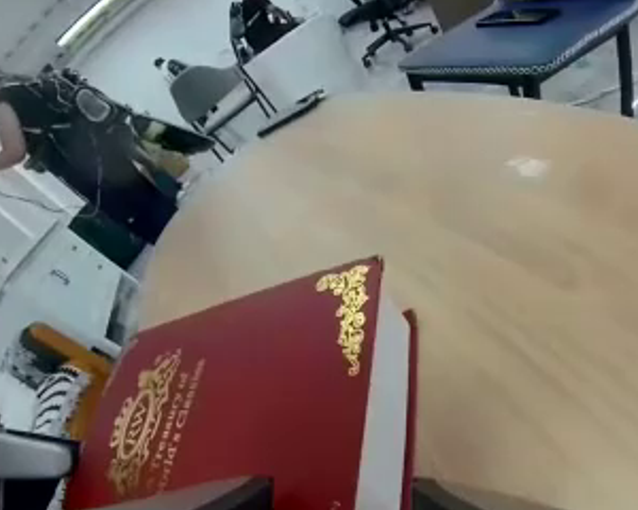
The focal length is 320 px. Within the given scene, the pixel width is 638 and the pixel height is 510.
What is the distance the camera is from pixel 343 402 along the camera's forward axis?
100 mm

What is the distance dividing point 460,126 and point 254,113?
8.091ft

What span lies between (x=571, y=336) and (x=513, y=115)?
218 millimetres

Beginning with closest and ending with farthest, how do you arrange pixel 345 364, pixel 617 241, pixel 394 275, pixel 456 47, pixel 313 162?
pixel 345 364, pixel 617 241, pixel 394 275, pixel 313 162, pixel 456 47

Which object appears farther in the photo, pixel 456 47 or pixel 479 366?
pixel 456 47

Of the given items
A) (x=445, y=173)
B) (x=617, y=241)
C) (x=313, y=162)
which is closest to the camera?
(x=617, y=241)

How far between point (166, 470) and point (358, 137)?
1.282 feet

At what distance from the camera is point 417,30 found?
2504 millimetres

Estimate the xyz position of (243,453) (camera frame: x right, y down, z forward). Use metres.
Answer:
(-0.030, 0.073, 0.103)

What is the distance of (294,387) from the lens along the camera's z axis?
0.11m

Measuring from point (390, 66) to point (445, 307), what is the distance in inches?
100.04

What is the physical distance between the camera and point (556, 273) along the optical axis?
0.468 ft

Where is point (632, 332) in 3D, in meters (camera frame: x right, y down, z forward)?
(0.138, 0.027, 0.102)

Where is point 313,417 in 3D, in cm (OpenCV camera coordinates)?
(-0.2, 5.6, 10.1)

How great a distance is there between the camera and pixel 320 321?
127 millimetres

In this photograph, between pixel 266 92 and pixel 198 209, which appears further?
pixel 266 92

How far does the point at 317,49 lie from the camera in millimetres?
2555

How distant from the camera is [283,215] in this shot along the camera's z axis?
1.197 feet

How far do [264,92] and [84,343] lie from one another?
7.048ft

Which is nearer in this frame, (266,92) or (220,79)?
(220,79)

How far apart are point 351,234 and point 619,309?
0.632 ft

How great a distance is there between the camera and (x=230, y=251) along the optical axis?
1.269 ft

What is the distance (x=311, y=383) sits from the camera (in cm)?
11.0
